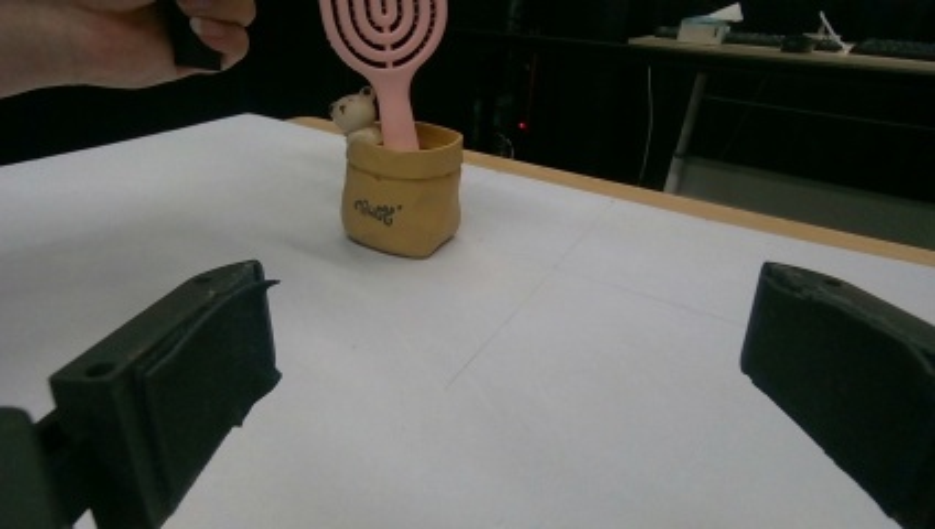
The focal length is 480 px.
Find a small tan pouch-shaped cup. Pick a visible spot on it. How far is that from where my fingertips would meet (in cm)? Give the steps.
Where the fingertips would meet: pixel (504, 301), depth ~ 11.2 cm
Small tan pouch-shaped cup: pixel (400, 203), depth ~ 30.7 cm
Ahead = object depth - fingertip depth = 30.7 - 11.2 = 19.5 cm
Right of the fingertips ~ -5.1 cm
Down from the fingertips ~ -4.8 cm
Straight-line distance = sqrt(ahead**2 + right**2 + down**2) = sqrt(19.5**2 + (-5.1)**2 + (-4.8)**2) = 20.7 cm
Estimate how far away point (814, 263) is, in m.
0.338
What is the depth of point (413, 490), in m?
0.178
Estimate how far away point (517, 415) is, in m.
0.211
